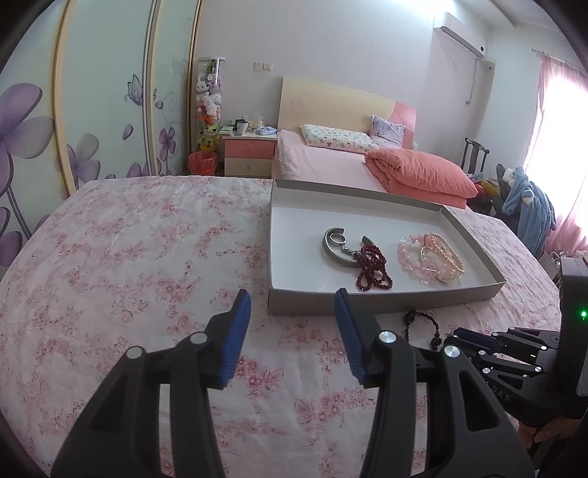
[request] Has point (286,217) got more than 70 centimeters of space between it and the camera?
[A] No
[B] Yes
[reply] A
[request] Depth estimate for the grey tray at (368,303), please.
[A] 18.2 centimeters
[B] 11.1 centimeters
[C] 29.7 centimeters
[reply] A
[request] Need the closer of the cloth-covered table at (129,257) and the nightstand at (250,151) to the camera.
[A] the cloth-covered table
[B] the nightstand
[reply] A
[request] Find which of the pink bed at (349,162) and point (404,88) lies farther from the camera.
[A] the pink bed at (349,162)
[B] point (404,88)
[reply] B
